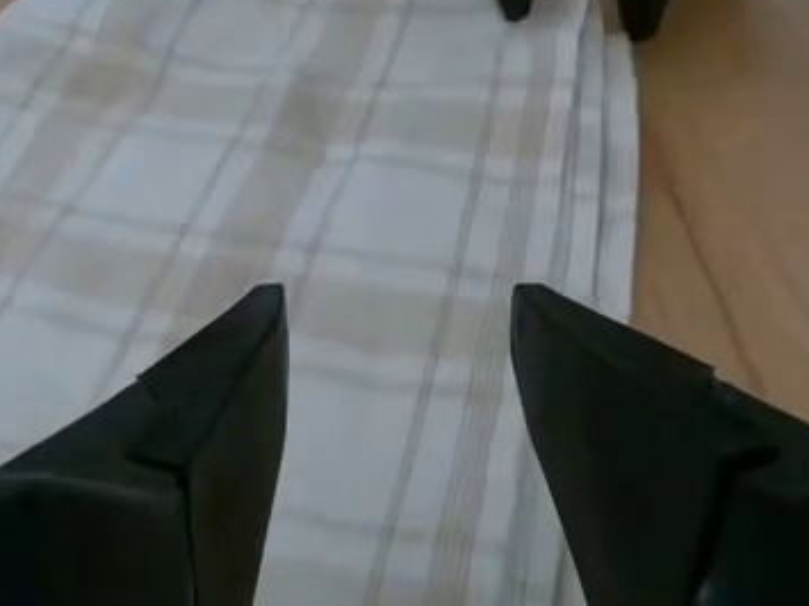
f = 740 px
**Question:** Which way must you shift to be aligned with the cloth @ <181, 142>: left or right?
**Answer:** Left

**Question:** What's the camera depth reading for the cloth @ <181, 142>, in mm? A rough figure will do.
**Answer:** Around 261 millimeters

